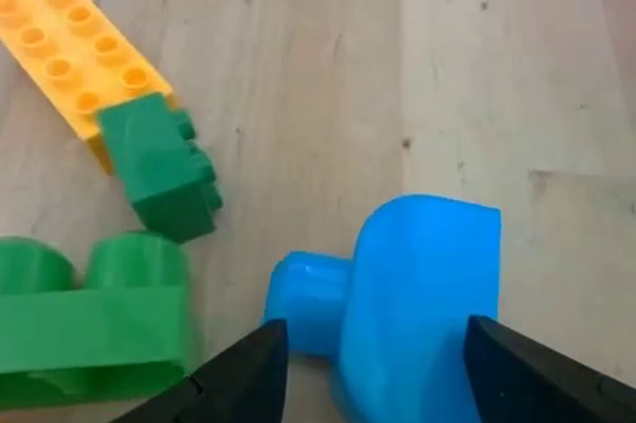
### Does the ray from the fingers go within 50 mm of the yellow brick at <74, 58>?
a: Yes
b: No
b

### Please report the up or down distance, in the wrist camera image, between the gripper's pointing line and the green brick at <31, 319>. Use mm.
12 mm up

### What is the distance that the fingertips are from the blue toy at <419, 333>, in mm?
14 mm

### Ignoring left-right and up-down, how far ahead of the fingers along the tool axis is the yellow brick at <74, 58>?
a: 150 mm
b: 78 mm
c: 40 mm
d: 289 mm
c

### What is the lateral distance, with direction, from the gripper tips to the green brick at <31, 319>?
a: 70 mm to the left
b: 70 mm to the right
a

